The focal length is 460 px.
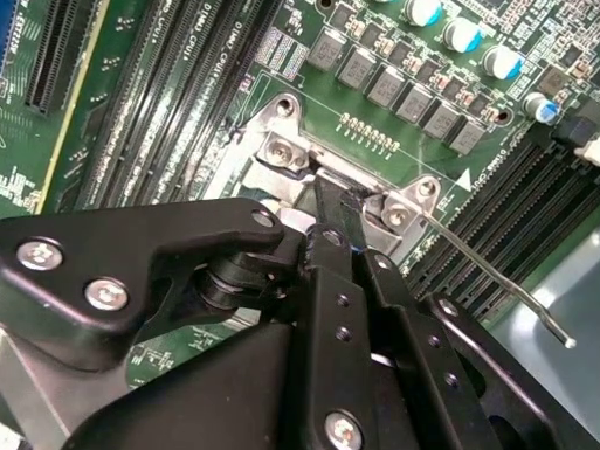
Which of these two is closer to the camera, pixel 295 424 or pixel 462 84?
pixel 295 424

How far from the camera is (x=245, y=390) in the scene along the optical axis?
68 mm

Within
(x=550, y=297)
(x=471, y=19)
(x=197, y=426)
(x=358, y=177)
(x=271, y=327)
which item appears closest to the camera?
(x=197, y=426)

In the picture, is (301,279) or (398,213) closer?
(301,279)

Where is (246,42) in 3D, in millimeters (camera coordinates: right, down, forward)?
(-16, -54, 138)

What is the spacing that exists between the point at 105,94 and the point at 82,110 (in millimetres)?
13

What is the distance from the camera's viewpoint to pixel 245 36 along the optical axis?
13.7cm

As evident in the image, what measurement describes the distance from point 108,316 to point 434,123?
4.42 inches

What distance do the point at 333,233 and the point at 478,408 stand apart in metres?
0.059

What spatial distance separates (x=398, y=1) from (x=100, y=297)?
0.113 m

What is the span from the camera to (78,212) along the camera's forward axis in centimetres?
8.0

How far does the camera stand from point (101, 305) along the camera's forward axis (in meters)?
0.066

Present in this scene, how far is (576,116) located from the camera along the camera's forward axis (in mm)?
136

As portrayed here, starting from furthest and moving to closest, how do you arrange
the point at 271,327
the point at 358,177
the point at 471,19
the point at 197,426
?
the point at 358,177 → the point at 471,19 → the point at 271,327 → the point at 197,426

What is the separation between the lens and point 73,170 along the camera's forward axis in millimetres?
140

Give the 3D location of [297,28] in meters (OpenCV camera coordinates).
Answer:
(-0.001, -0.058, 0.136)

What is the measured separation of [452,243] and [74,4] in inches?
5.56

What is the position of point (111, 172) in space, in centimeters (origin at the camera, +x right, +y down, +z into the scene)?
(-6.4, -1.8, 15.6)

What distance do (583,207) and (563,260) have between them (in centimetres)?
2.6

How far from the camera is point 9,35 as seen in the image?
139 millimetres

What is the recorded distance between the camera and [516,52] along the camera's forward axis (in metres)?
0.138

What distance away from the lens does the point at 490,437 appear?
7.5 centimetres

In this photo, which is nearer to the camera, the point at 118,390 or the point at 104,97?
the point at 118,390
